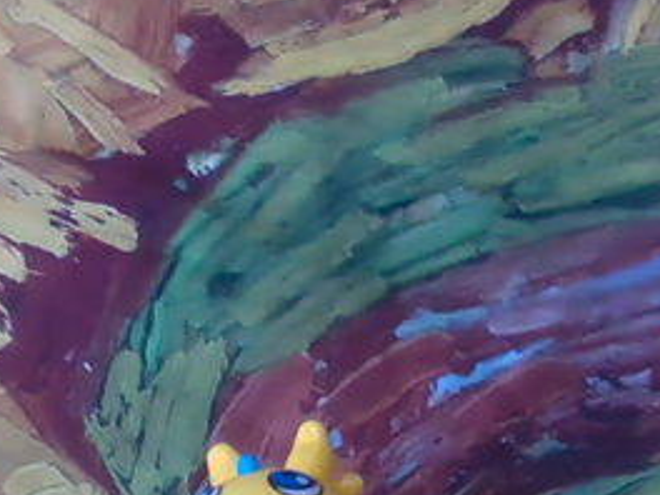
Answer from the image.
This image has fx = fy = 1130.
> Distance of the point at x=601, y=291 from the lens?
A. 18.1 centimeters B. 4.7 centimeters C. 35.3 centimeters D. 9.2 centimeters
C
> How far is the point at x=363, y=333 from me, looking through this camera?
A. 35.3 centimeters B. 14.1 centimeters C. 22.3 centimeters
A
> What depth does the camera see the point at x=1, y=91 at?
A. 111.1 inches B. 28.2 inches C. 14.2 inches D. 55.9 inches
C
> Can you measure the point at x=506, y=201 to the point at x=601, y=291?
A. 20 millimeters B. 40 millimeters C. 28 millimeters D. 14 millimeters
B
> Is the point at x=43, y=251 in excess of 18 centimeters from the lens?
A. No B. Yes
B
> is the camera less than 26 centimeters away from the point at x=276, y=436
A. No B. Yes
A
